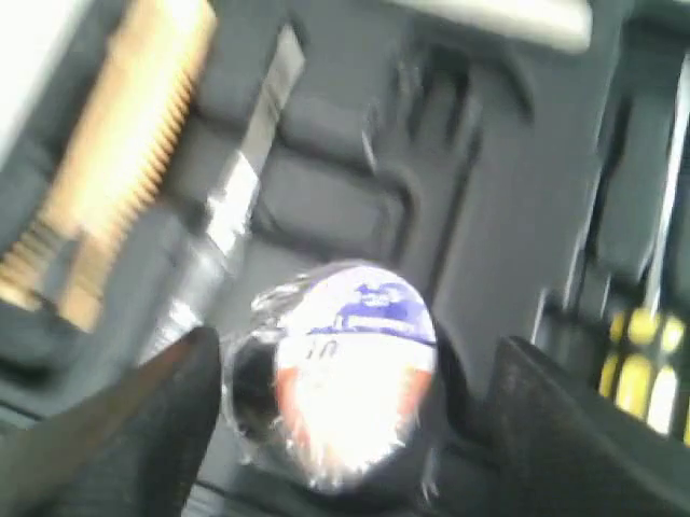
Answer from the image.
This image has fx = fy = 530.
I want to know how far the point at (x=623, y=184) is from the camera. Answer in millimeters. About 193 mm.
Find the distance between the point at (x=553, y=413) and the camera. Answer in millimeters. About 85 mm.
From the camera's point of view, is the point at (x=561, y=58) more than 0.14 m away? Yes.
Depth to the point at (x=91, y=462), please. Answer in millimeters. About 63 mm.
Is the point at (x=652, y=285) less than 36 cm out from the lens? Yes.
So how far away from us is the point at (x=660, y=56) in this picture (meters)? About 0.210 m.
